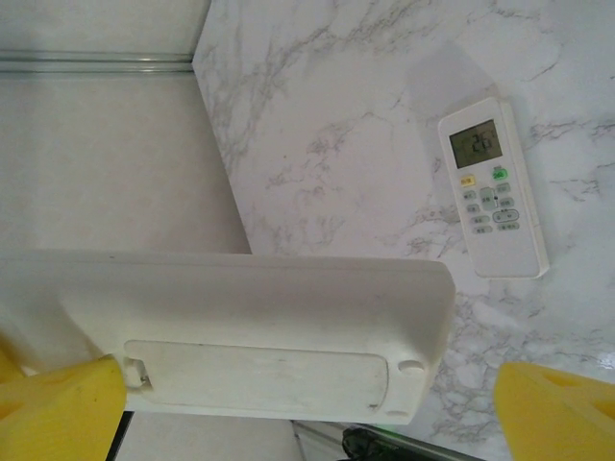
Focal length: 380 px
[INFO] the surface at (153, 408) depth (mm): 97
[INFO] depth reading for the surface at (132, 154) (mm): 722
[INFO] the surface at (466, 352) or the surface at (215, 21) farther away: surface at (215, 21)
